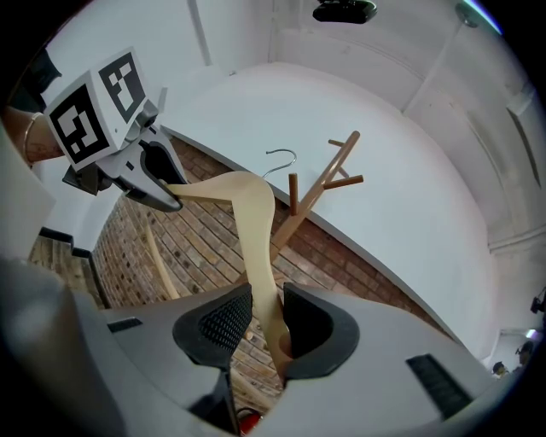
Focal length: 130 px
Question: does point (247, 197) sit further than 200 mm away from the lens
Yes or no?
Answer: no

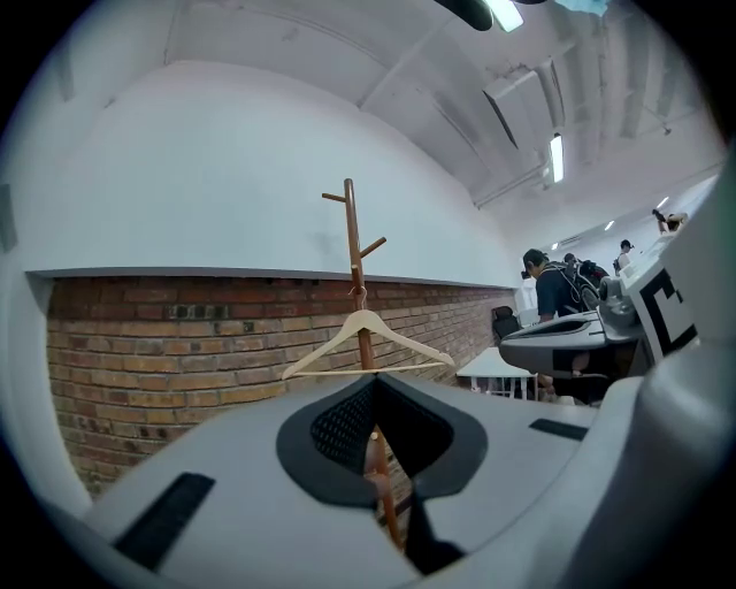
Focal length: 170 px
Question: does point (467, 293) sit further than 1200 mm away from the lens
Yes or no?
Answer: yes

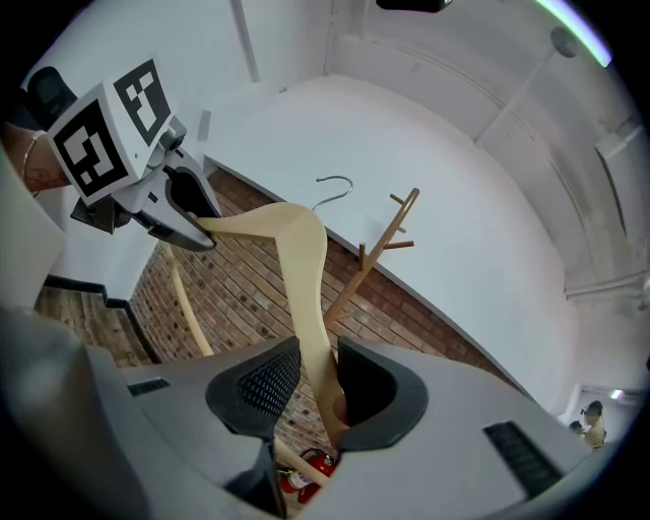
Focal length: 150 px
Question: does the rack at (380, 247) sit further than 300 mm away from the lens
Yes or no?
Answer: yes

